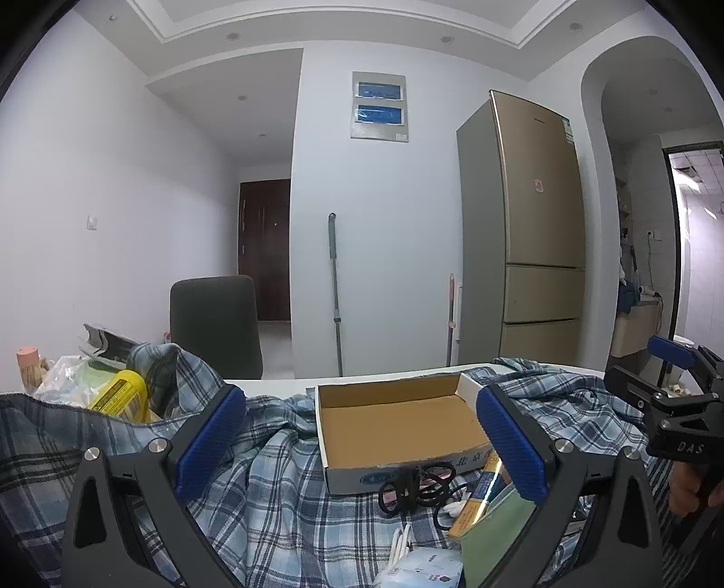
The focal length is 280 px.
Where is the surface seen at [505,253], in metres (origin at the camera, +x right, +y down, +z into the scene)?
(0.599, -0.219, 1.035)

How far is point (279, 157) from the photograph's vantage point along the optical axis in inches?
138.52

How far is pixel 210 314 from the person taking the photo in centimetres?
93.6

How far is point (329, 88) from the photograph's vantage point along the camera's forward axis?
1275 mm

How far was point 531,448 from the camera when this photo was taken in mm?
67

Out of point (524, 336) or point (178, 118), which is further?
point (178, 118)

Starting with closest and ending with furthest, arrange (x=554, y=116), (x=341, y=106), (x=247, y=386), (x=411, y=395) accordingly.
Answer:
1. (x=411, y=395)
2. (x=247, y=386)
3. (x=554, y=116)
4. (x=341, y=106)

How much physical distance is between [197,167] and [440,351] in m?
2.96

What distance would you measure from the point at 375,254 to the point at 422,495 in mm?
1326

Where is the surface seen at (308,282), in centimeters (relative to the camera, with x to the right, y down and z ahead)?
(-28.2, -12.0, 145.4)

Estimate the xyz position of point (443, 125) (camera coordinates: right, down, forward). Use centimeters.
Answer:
(49.4, -108.2, 137.0)

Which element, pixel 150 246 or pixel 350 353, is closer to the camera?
pixel 350 353

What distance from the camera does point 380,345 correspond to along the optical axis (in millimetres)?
1541

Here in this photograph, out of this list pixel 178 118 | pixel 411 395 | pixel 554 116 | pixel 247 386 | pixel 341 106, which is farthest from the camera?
pixel 178 118

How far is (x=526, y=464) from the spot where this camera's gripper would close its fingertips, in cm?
8.5

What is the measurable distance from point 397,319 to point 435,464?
130.8 cm

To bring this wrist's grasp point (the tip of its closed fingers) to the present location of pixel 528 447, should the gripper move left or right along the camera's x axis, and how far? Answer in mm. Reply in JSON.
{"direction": "right", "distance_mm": 53}

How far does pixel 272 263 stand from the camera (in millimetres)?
3968

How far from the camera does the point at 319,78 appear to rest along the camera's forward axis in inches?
49.38

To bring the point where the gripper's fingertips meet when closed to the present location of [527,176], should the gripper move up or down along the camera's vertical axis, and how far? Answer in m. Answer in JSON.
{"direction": "up", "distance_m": 0.594}

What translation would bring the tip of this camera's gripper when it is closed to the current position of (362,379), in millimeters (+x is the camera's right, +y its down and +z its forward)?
(2, 107, 389)

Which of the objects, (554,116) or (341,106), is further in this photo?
(341,106)

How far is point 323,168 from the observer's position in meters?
1.37

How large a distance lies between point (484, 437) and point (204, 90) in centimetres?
276.1

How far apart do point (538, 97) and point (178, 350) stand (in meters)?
2.48

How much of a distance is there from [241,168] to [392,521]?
461.5 cm

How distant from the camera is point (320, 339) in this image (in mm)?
1506
